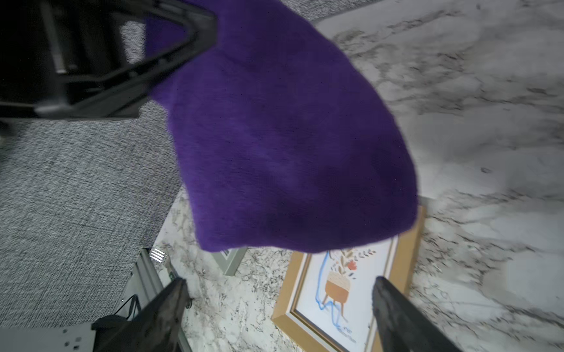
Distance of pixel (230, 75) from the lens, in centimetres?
11.1 centimetres
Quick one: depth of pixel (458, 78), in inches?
10.7 inches
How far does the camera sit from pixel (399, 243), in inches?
9.7 inches
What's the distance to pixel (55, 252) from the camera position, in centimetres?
56.8 centimetres
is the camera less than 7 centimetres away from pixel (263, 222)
No
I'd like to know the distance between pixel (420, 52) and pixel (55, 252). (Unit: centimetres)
90.7 centimetres
